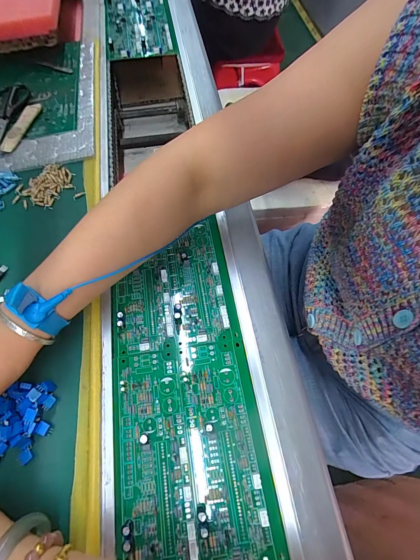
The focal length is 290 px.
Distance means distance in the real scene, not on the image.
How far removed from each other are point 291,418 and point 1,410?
26.7 cm

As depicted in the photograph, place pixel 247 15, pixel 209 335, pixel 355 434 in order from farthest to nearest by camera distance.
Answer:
pixel 247 15 > pixel 355 434 > pixel 209 335

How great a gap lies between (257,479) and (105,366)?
0.569 feet

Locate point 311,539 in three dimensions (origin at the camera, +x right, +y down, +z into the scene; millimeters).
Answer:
(79, 204, 238)

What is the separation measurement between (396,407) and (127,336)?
0.843ft

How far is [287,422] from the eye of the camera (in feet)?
0.897

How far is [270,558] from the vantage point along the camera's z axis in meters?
0.240

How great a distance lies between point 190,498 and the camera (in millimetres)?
252

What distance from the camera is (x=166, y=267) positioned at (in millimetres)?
345

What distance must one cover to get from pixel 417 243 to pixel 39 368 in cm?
34.6

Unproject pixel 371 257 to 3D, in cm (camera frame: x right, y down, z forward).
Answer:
(13.8, -2.0, 25.8)

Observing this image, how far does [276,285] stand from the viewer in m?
0.507

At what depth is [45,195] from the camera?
1.199 ft

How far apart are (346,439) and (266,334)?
8.97 inches

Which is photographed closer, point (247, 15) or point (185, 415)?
point (185, 415)

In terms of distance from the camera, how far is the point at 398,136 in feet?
0.668

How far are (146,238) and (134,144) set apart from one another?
0.349 m

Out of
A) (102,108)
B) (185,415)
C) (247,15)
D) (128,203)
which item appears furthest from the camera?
(247,15)

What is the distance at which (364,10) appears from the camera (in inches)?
7.91

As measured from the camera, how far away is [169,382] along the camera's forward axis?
11.50 inches

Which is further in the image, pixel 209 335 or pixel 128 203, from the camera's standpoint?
pixel 209 335

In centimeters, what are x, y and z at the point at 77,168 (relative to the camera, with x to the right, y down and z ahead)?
(-18.4, -15.5, 38.9)

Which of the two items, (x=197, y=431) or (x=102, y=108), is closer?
(x=197, y=431)
